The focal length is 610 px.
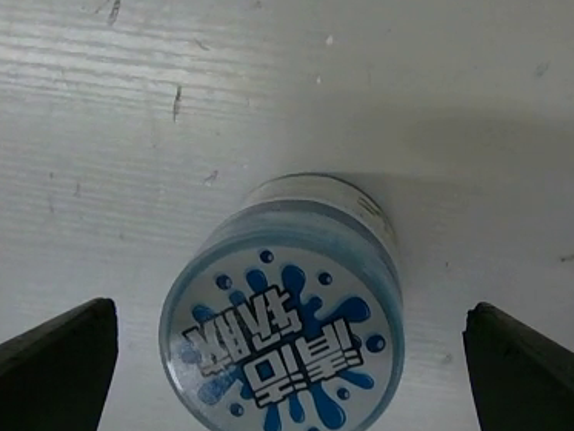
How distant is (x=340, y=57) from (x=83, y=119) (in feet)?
0.306

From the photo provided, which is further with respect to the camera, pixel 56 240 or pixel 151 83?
pixel 56 240

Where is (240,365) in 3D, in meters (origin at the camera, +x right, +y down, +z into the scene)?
(-0.012, 0.039, 0.156)

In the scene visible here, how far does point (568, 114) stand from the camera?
19.4cm

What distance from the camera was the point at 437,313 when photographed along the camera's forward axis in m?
0.218

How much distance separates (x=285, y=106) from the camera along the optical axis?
8.14 inches

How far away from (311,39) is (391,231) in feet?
0.229

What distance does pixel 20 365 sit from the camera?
0.102 meters

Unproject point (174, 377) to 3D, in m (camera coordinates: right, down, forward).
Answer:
(-0.030, 0.043, 0.159)

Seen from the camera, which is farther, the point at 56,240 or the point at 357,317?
the point at 56,240

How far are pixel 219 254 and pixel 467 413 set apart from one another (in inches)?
5.30

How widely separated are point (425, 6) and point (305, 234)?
9.4cm

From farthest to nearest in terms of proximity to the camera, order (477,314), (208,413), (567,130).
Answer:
(567,130) → (208,413) → (477,314)

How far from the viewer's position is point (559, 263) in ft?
0.680

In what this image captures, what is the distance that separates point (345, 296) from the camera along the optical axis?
0.482 ft

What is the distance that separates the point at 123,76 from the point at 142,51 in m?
0.011

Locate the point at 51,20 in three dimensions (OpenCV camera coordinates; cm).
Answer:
(-8.0, -6.6, 21.0)

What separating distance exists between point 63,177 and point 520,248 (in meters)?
0.167

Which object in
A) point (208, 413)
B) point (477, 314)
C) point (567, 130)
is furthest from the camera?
point (567, 130)

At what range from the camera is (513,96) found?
0.195 meters

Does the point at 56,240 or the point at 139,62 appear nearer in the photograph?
the point at 139,62

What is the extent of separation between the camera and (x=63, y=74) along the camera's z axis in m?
0.215

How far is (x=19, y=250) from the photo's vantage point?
23.6 centimetres
